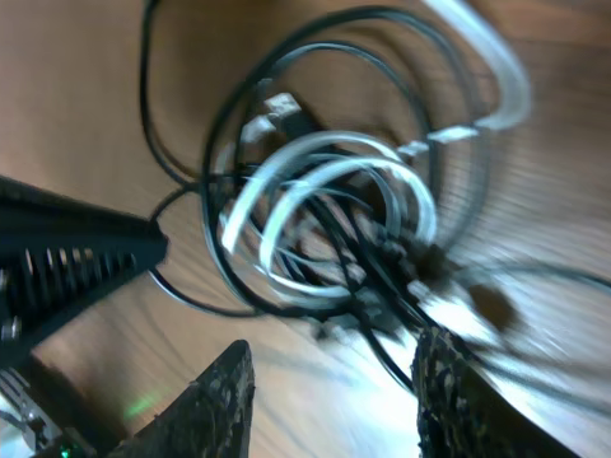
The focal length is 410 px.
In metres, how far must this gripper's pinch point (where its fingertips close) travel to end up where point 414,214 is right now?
0.114

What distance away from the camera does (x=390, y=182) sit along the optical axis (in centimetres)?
19.3

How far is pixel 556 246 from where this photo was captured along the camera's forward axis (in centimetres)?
15.9

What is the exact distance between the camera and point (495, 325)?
178 millimetres

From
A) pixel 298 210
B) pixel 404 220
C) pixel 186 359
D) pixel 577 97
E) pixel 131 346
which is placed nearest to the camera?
pixel 577 97

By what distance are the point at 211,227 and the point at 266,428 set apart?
13.7cm

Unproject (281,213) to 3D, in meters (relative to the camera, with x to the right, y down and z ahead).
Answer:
(-0.012, -0.008, 0.219)

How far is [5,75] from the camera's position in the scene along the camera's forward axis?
0.384 m

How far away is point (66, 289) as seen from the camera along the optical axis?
0.546 ft

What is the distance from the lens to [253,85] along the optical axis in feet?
0.751

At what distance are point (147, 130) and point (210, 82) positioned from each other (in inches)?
2.70

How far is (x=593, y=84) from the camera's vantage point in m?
0.143

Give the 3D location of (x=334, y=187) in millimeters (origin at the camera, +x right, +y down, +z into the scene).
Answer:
(14, -20, 204)

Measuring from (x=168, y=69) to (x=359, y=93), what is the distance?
13.7cm

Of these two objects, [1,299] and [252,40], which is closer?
[1,299]

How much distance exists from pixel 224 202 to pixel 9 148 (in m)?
0.287

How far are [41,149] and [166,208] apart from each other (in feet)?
0.551

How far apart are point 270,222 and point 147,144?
0.122 meters

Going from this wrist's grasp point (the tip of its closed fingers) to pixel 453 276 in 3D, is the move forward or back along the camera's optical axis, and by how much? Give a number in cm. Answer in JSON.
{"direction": "forward", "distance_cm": 9.0}

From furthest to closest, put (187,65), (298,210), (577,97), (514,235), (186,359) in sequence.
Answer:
(186,359) > (187,65) > (298,210) > (514,235) > (577,97)

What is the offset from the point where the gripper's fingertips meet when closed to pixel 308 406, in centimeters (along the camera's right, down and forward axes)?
(-0.2, 7.2, 15.4)

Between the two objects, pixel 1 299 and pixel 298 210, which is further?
pixel 298 210

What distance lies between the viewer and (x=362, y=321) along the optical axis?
21.2cm

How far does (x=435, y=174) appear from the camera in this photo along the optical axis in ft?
0.594

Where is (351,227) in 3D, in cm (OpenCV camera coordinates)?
(2.3, -0.1, 20.7)

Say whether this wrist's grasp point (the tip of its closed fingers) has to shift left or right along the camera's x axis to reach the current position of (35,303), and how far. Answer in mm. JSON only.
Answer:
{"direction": "left", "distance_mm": 106}

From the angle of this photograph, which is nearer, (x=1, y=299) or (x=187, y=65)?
(x=1, y=299)
